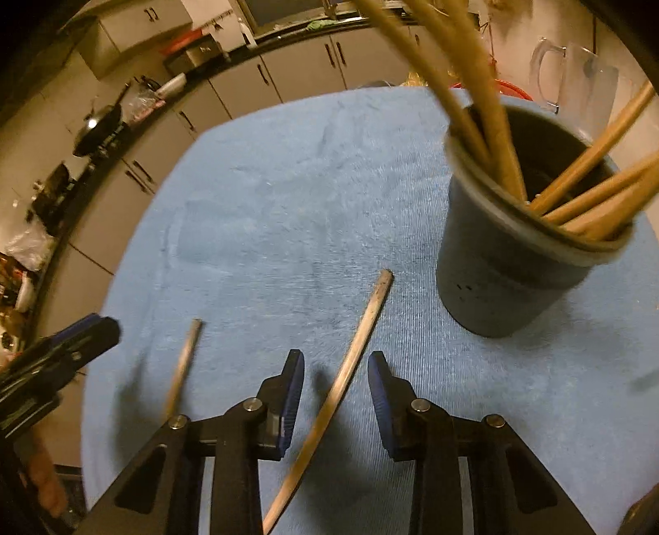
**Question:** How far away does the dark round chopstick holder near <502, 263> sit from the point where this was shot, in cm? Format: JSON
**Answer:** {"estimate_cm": 6.9}

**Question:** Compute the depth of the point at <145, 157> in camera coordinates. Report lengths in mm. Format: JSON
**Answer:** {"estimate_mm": 724}

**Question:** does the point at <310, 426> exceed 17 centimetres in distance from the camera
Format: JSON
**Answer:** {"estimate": false}

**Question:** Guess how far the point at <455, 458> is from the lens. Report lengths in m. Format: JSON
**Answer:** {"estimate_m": 0.052}

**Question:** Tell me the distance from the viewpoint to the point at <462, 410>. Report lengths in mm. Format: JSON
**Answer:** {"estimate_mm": 112}

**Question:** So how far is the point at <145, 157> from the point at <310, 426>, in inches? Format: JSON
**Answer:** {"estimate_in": 45.7}

